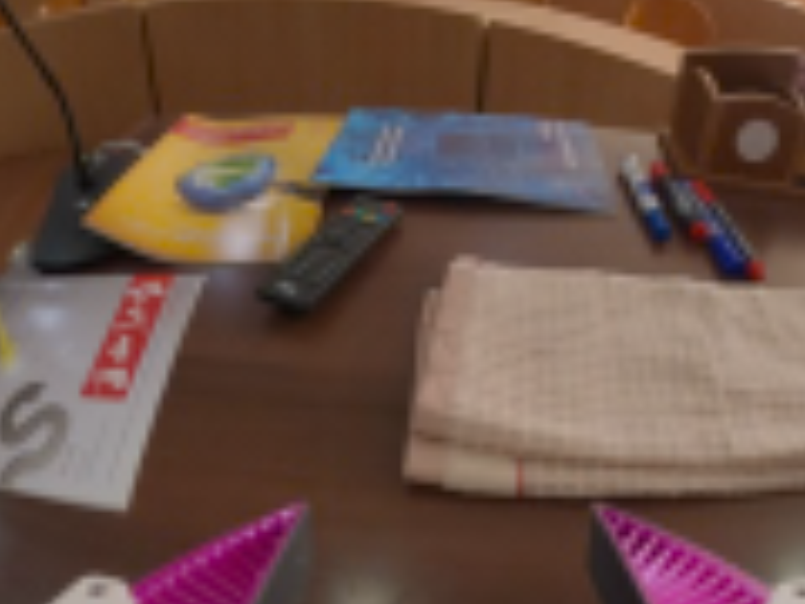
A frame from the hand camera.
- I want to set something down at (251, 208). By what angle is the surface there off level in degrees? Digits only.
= 4
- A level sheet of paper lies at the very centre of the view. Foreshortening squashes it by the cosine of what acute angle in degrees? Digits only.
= 49
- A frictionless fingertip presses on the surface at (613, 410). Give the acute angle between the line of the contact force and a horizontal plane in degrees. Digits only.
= 86
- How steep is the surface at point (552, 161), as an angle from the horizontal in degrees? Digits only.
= 4
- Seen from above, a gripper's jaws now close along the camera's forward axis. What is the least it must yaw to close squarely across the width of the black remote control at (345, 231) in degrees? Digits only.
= 72
